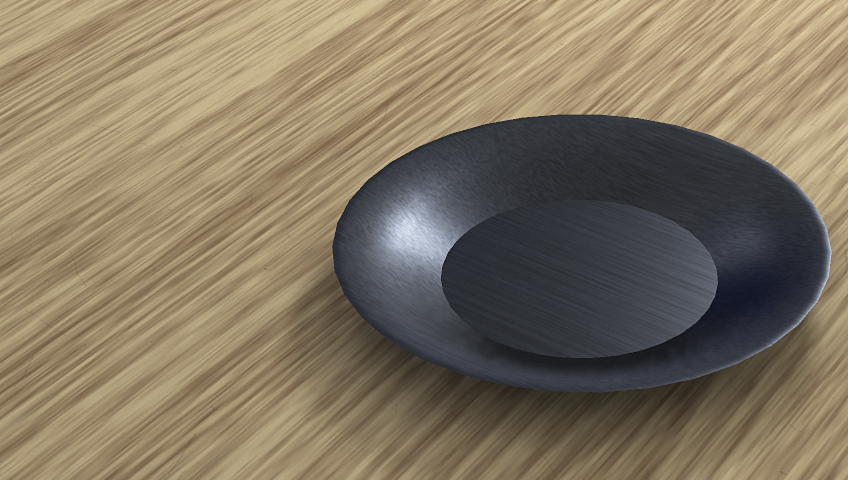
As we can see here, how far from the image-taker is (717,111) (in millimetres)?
722

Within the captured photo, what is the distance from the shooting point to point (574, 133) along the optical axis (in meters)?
0.679

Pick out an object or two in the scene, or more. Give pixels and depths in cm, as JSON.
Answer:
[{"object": "plate", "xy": [581, 253], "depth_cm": 63.3}]

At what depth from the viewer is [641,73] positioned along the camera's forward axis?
2.467 feet

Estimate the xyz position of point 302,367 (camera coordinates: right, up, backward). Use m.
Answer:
(-0.041, -0.043, -0.590)

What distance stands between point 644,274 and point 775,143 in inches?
4.43

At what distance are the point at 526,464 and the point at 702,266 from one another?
0.120 metres

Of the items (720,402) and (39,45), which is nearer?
(720,402)

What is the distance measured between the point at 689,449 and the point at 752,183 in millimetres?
135

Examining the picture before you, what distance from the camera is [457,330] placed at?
1.941 ft

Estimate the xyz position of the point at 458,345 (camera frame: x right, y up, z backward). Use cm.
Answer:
(1.1, -3.5, -57.7)

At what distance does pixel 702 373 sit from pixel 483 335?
8.2cm

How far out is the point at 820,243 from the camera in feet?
1.984

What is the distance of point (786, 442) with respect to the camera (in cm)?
54.9

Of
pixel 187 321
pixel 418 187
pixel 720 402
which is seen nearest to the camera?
pixel 720 402

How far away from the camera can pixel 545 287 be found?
2.022ft

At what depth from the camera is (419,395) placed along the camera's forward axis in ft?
1.888

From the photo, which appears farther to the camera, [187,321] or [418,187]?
[418,187]
